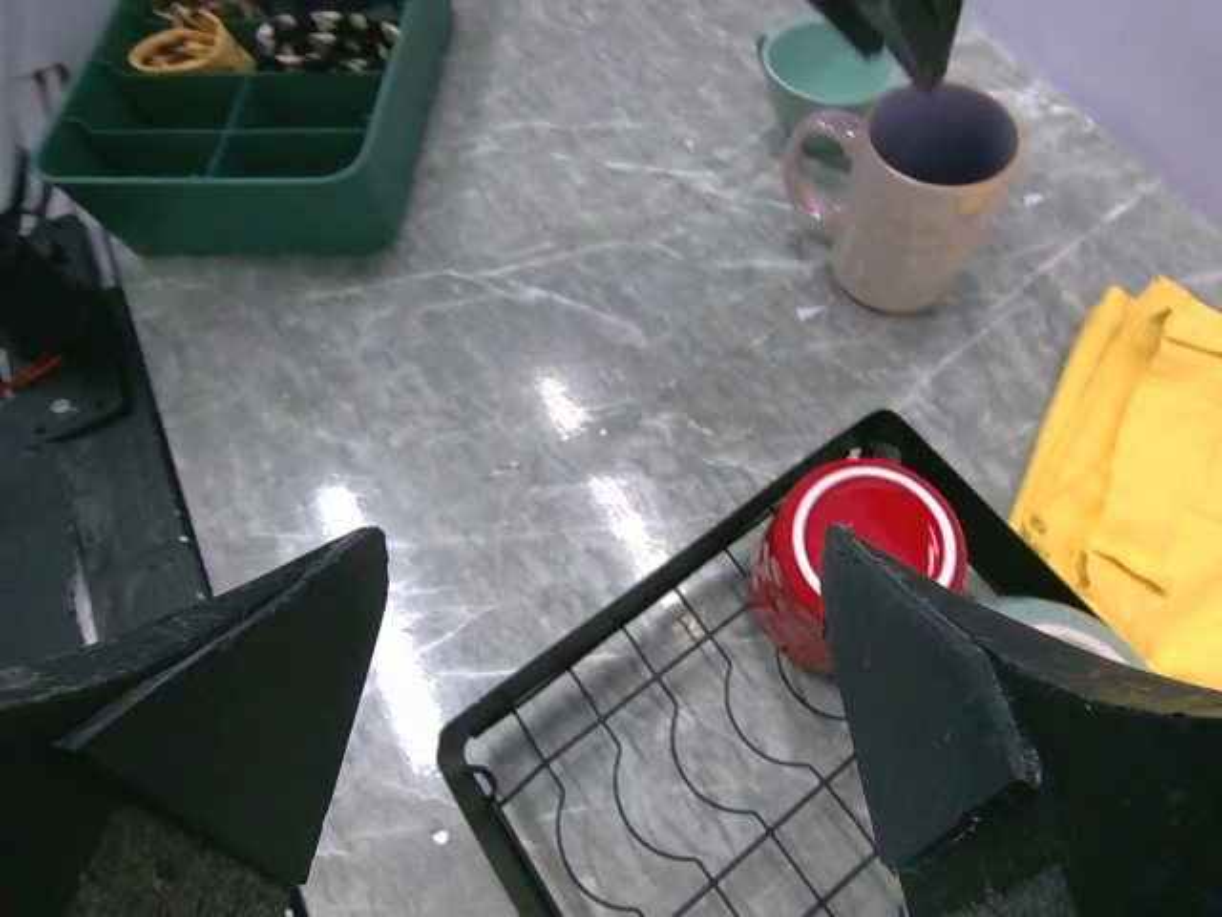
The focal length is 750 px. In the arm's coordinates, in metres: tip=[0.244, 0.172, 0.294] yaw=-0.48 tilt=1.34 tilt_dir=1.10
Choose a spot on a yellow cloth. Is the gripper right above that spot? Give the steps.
Yellow cloth: at (1117, 505)
Spot straight below the gripper: (647, 724)
Error right in the image ≈ 0.257 m
Error up in the image ≈ 0.107 m
Image right, in the arm's axes = (cos(yaw), sin(yaw)) = (cos(-0.48), sin(-0.48)) = (0.887, -0.462)
Image up, in the arm's axes = (-sin(yaw), cos(yaw)) = (0.462, 0.887)
Move = error right · image right + error up · image up = 0.257 · (0.887, -0.462) + 0.107 · (0.462, 0.887) = (0.277, -0.024) m
New position = tip + move = (0.244, 0.172) + (0.277, -0.024) = (0.521, 0.148) m
Length of the move = √(0.277² + (-0.024)²) = 0.278 m
Lined up (within 0.02 m)? 0.278 ≥ 0.02, so no
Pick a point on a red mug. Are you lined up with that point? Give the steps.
Red mug: at (888, 505)
Spot straight below the gripper: (647, 724)
Error right in the image ≈ 0.111 m
Error up in the image ≈ 0.078 m
Image right, in the arm's axes = (cos(yaw), sin(yaw)) = (cos(-0.48), sin(-0.48)) = (0.887, -0.462)
Image up, in the arm's axes = (-sin(yaw), cos(yaw)) = (0.462, 0.887)
Move = error right · image right + error up · image up = 0.111 · (0.887, -0.462) + 0.078 · (0.462, 0.887) = (0.134, 0.018) m
New position = tip + move = (0.244, 0.172) + (0.134, 0.018) = (0.378, 0.190) m
Length of the move = √(0.134² + 0.018²) = 0.135 m
Lined up (within 0.02 m)? 0.135 ≥ 0.02, so no
